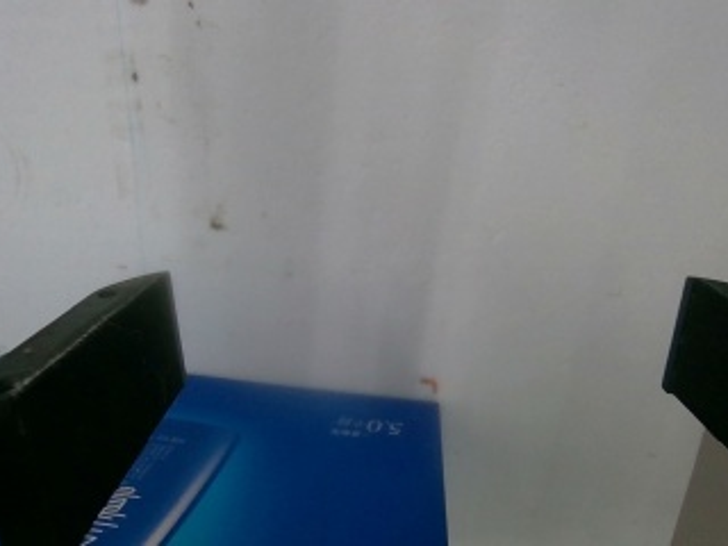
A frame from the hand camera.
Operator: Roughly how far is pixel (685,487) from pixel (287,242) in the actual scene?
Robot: It comes to 0.252 metres.
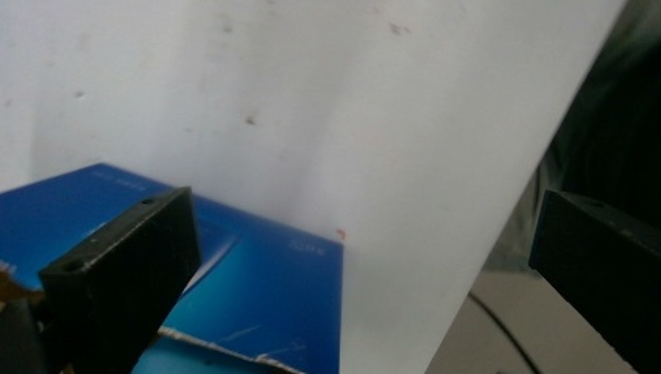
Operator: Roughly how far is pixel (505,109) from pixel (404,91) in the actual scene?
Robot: It comes to 0.089 metres.
